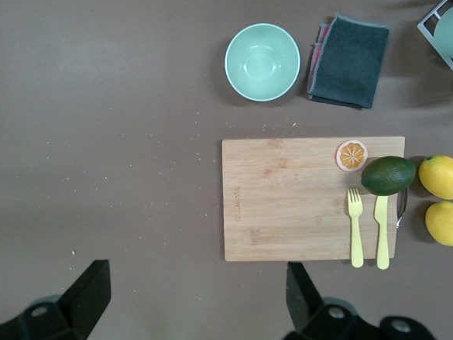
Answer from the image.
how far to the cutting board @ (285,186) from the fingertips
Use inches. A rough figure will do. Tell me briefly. From the end effector fingertips to the cutting board @ (285,186) it is 16 inches.
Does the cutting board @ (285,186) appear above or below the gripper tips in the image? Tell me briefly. The cutting board @ (285,186) appears above the gripper tips in the image.
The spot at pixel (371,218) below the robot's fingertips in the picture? No.
